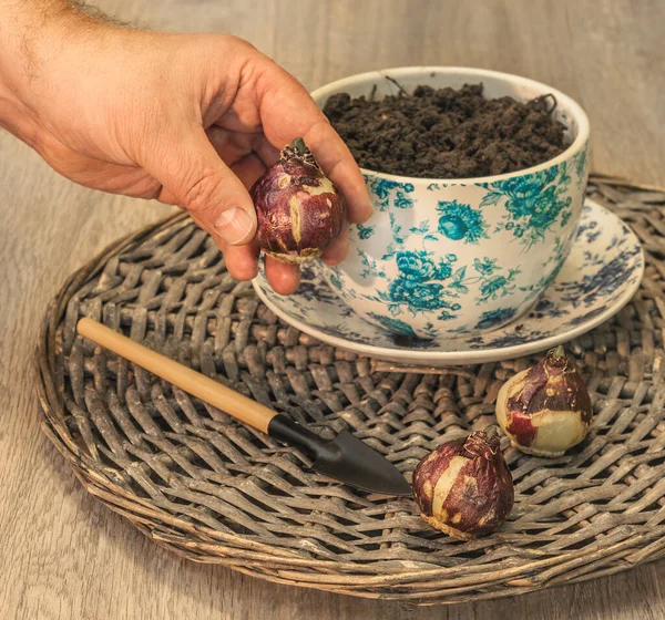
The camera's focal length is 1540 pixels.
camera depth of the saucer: 83.2cm
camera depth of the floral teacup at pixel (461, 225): 77.6cm
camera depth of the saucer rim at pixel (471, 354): 77.6cm
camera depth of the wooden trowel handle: 79.9cm
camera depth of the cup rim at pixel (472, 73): 87.2cm
